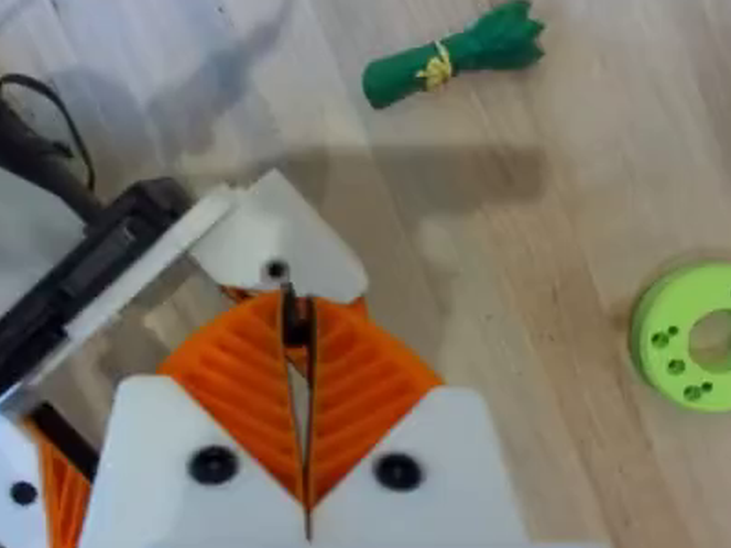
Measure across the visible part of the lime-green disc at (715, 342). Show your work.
Actual size ≈ 8.8 cm
Endpoints: (715, 263), (715, 411)
Apparent size = 411 - 263 = 148 px
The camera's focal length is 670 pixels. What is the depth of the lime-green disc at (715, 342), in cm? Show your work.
Distance from the camera = focal length × actual size / apparent size = 670 × 8.8 / 148 = 39.8 cm
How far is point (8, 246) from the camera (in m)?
0.21
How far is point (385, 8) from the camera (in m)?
0.38
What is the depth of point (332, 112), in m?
0.39
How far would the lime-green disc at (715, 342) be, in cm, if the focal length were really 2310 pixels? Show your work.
Distance from the camera = focal length × actual size / apparent size = 2310 × 8.8 / 148 = 137.4 cm
